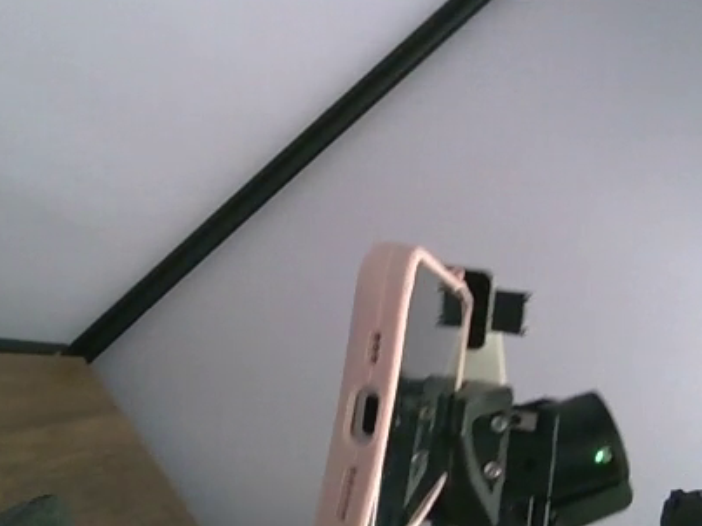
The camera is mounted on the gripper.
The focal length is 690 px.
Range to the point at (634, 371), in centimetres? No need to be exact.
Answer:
Roughly 79 centimetres.
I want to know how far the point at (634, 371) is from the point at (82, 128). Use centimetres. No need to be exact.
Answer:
65 centimetres or so.
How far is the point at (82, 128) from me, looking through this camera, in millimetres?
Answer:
The depth is 637 millimetres.
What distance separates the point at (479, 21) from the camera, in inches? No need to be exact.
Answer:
Roughly 36 inches from the viewpoint.
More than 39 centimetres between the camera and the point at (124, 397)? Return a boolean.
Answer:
True
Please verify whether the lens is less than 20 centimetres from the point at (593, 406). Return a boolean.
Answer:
False
